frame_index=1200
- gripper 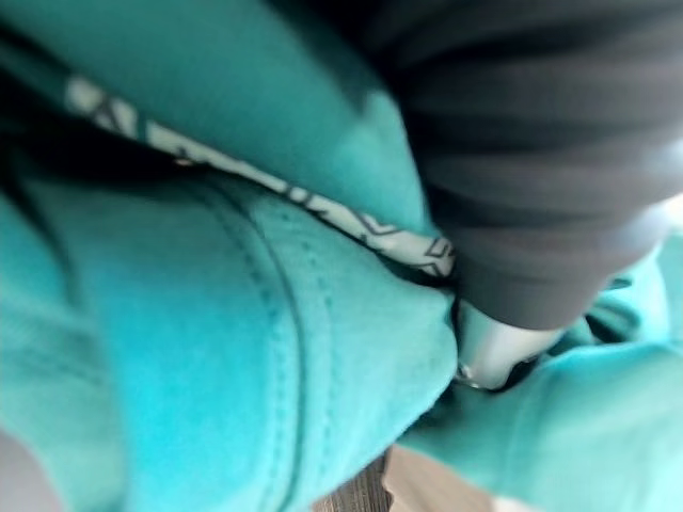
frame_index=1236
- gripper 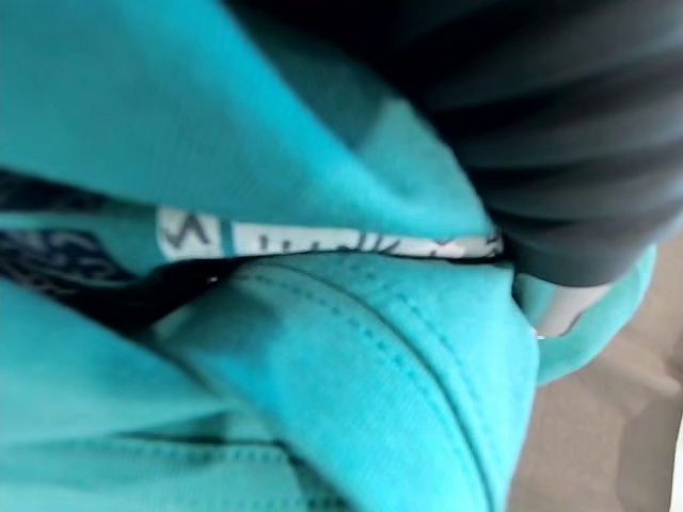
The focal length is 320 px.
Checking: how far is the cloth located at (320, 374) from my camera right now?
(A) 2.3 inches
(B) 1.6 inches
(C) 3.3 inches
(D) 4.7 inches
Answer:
(A) 2.3 inches
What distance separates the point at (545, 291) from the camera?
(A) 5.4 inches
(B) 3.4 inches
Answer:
(B) 3.4 inches
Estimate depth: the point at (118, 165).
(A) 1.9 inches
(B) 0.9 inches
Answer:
(A) 1.9 inches
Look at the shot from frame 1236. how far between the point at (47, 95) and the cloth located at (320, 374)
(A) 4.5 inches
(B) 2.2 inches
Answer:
(B) 2.2 inches
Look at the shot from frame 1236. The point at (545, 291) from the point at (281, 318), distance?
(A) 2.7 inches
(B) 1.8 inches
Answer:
(A) 2.7 inches
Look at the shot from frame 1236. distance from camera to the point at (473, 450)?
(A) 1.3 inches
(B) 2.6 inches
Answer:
(B) 2.6 inches
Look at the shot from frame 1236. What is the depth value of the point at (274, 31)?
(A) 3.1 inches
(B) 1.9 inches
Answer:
(B) 1.9 inches
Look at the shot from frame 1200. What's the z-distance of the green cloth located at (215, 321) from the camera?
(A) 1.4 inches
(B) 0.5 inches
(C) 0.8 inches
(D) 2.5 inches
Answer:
(D) 2.5 inches
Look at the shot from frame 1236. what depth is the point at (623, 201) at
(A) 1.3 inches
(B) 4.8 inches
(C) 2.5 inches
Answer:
(C) 2.5 inches
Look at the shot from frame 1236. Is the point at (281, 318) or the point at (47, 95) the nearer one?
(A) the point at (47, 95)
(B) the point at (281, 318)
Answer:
(A) the point at (47, 95)
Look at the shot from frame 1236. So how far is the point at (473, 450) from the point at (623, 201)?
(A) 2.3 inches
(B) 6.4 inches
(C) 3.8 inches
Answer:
(A) 2.3 inches
